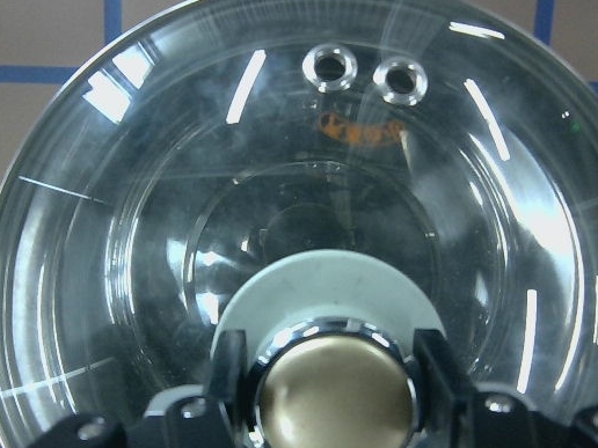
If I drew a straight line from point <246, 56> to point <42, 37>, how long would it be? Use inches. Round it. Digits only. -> 7
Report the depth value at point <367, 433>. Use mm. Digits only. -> 132
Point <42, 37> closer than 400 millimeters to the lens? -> Yep.
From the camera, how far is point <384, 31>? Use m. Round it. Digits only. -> 0.18
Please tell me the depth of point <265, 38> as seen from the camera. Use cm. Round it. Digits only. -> 19
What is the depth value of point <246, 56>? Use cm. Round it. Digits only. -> 19
